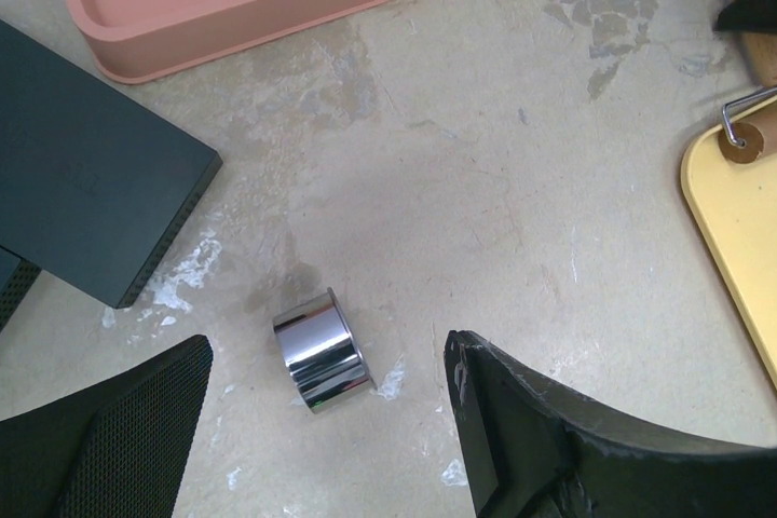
### Which side of the yellow tray at pixel x=747, y=199 do I nudge, right or left, so it ends up closer to the middle of the image?
right

### Turning the picture 90 degrees anticlockwise into portrait, which half would hold the wooden rolling pin at pixel x=773, y=130, the bottom or top?
top

